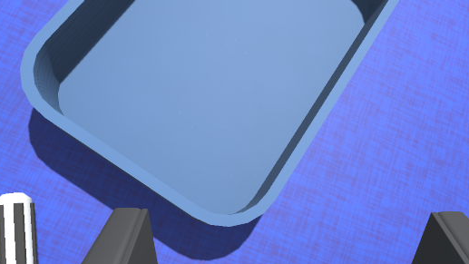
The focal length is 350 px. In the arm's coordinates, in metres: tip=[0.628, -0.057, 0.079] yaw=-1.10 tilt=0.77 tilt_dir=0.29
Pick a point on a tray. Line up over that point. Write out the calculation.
Tray: at (201, 86)
Where the gripper would land if lowered vertically: (232, 231)
Offset right in the picture: about -0.018 m
Offset up in the picture: about 0.077 m
Picture right, in the arm's axes = (cos(yaw), sin(yaw)) = (cos(-1.10), sin(-1.10)) = (0.454, -0.891)
Picture up, in the arm's axes = (-sin(yaw), cos(yaw)) = (0.891, 0.454)
Move = offset right * picture right + offset up * picture up = -0.018 * (0.454, -0.891) + 0.077 * (0.891, 0.454) = (0.060, 0.051) m
Target = tip + move = (0.628, -0.057) + (0.060, 0.051) = (0.688, -0.006) m
Length of the move = sqrt(0.060^2 + 0.051^2) = 0.079 m
Lined up before moving (within 0.02 m)? 0.079 >= 0.02, so no
